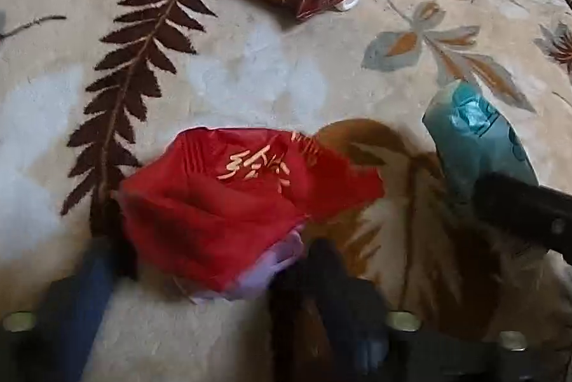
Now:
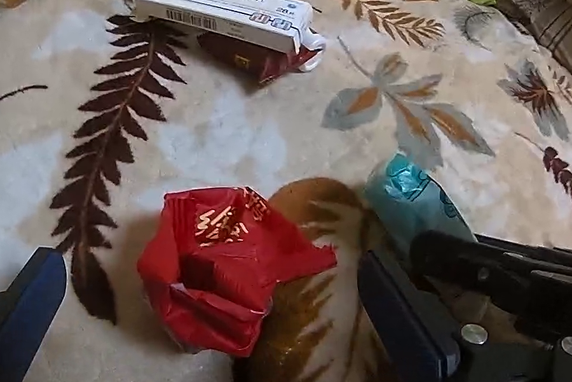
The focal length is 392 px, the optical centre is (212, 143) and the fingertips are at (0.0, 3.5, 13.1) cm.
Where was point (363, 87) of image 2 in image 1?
[401, 31]
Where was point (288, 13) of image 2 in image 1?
out of view
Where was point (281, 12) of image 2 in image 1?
out of view
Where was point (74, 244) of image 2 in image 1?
[94, 187]
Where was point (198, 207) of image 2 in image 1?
[229, 148]
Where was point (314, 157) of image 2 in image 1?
[355, 97]
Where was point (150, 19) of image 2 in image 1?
out of view
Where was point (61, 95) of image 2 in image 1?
[81, 26]
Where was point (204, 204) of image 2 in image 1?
[236, 144]
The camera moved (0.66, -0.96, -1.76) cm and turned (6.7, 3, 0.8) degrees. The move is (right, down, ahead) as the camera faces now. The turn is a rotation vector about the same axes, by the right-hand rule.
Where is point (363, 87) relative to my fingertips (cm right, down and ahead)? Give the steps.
Same point in image 1: (401, 31)
Lens distortion: too large to triangulate
Estimated depth: about 28.1 cm
Right of the camera: about 11.5 cm
Down from the camera: about -4.3 cm
From the fingertips = (right, down, depth) - fingertips = (11.5, -4.3, 28.1) - (0.0, 3.5, 13.1) = (11.5, -7.8, 15.0) cm
Would the fingertips close on that exact spot? no
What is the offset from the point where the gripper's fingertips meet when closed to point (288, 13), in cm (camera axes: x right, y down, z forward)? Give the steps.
Same point in image 1: out of view, so can't triangulate
Estimated depth: about 24.1 cm
Right of the camera: about 4.9 cm
Down from the camera: about -8.5 cm
From the fingertips = (right, down, depth) - fingertips = (4.9, -8.5, 24.1) - (0.0, 3.5, 13.1) = (4.9, -12.0, 11.0) cm
Would the fingertips close on that exact spot? no
